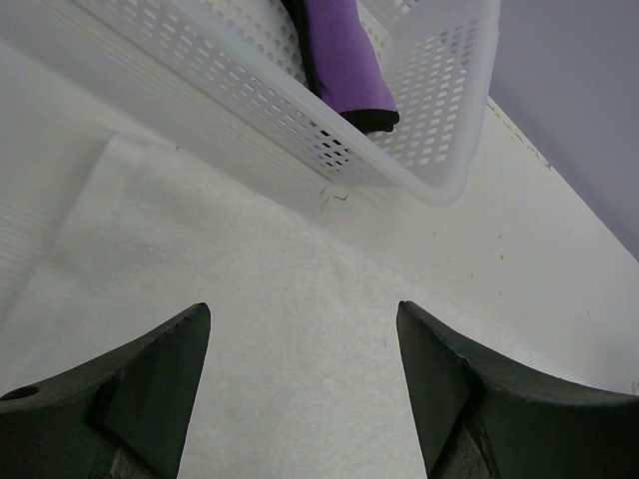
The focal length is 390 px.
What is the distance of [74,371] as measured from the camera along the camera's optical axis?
0.085 meters

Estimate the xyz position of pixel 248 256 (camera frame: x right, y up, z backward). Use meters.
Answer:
(-0.056, -0.010, -0.282)

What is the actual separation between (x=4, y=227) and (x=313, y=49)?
244mm

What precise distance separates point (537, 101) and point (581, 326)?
34.3cm

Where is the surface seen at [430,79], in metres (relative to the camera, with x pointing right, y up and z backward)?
(0.095, 0.148, -0.349)

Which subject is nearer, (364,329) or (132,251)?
(132,251)

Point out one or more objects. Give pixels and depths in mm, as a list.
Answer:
- basket (439,170): 285 mm

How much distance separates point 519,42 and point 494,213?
205mm

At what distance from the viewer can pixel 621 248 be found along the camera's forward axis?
0.733 m

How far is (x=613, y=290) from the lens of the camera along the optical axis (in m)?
0.680

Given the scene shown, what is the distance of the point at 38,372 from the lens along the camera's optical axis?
0.206 meters

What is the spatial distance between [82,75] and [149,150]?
0.189 ft

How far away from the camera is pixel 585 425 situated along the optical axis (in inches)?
1.84

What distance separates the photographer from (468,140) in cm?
29.1

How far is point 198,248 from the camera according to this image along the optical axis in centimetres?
26.6

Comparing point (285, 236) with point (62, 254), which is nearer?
point (62, 254)

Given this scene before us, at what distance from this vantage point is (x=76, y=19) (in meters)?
0.241

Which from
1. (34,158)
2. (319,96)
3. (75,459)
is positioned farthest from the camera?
(319,96)
